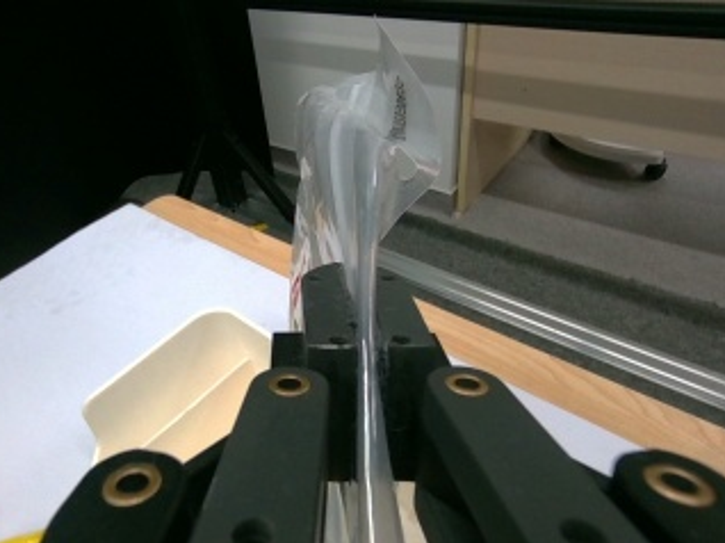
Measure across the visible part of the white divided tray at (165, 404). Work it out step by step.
Real size ≈ 14.9 cm
Edge pixels: (95, 461), (265, 334)
Size in the image = √((265 - 95)² + (461 - 334)²) = 212 px
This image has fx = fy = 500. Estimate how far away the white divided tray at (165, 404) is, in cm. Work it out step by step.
Depth = focal length × real size / size in the image = 500 × 14.9 / 212 = 35.1 cm
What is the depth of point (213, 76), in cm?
146.5
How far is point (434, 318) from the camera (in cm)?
48.5
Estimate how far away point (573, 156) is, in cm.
173.0
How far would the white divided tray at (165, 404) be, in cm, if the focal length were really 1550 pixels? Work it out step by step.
Depth = focal length × real size / size in the image = 1550 × 14.9 / 212 = 108.9 cm
